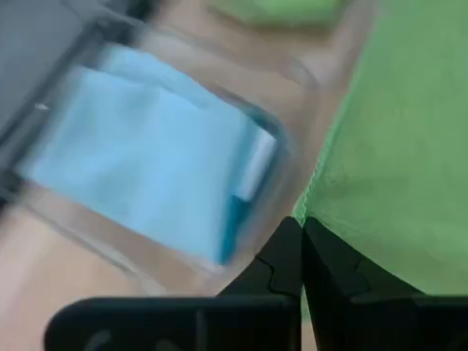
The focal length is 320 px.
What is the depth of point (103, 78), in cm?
27.0
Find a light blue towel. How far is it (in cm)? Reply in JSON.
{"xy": [142, 150], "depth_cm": 26.2}
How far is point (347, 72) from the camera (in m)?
0.32
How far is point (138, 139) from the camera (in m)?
0.27
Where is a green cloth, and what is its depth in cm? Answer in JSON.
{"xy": [446, 185], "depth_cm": 26.0}
